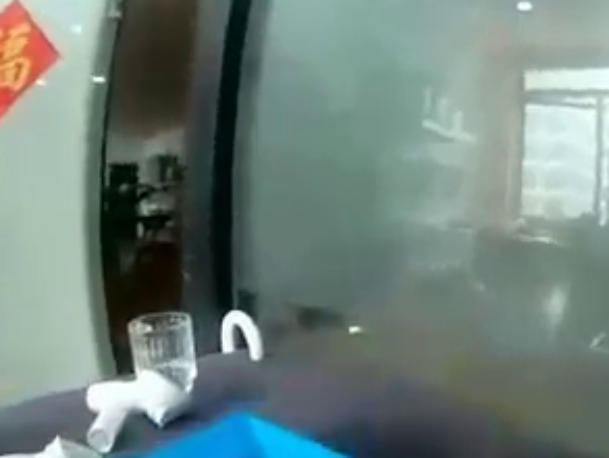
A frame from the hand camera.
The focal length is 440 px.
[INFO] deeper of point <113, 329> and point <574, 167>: point <113, 329>
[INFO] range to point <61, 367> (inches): 55
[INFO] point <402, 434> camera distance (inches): 16
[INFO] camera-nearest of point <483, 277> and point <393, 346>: point <483, 277>
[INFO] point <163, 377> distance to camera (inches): 17
